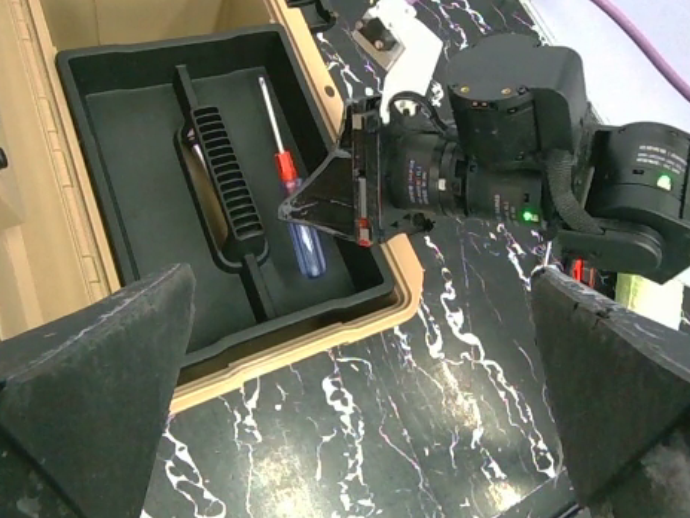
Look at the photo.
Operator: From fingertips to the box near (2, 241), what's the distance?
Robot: Around 32.2 centimetres, I'd say.
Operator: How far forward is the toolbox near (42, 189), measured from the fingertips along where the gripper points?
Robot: 18.9 centimetres or so.
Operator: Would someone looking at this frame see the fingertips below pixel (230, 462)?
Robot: No.
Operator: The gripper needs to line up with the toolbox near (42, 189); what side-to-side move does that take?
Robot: Looks like 23.1 centimetres to the left.
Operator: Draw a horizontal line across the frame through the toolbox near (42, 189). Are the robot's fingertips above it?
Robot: No.
